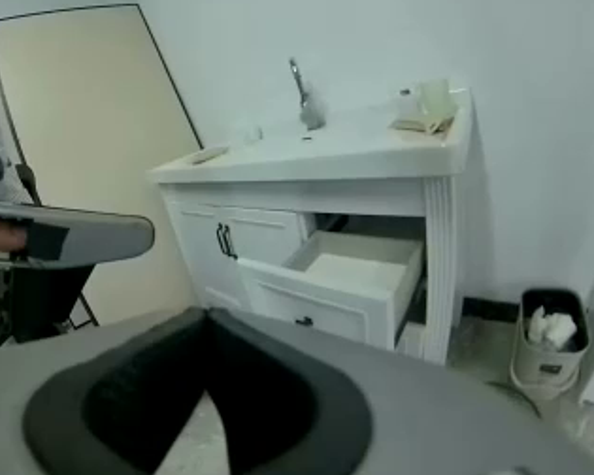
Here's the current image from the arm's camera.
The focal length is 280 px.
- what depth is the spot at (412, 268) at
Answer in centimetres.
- Somewhere near 55.9 cm.
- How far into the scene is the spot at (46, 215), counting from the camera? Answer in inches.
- Its depth is about 4.1 in.
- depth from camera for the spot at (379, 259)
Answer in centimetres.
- 64.5 cm.
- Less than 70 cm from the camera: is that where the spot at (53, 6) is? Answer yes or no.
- No.
